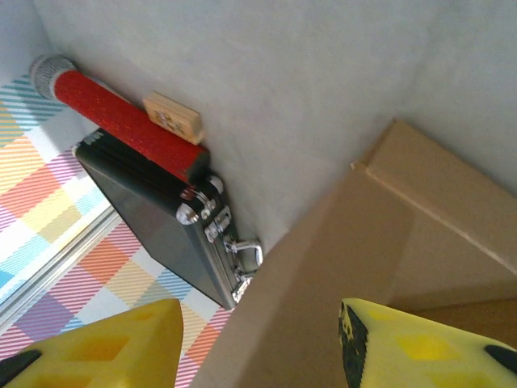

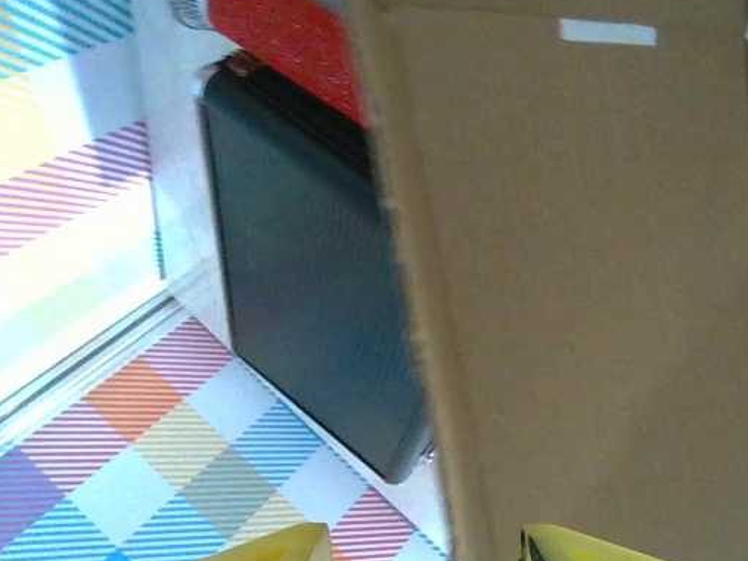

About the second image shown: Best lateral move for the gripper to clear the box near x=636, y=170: left.
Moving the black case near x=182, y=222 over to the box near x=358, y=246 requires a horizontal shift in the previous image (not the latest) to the right.
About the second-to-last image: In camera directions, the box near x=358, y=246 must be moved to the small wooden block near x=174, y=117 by 0.121 m left, 0.094 m up and 0.140 m forward.
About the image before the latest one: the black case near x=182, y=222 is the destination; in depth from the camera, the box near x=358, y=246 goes farther
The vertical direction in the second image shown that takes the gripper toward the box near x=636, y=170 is up.
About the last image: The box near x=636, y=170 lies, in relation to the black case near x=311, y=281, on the right side of it in the image.
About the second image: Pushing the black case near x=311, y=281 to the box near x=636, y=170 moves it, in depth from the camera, closer
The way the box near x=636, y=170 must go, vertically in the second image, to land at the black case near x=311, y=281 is down.
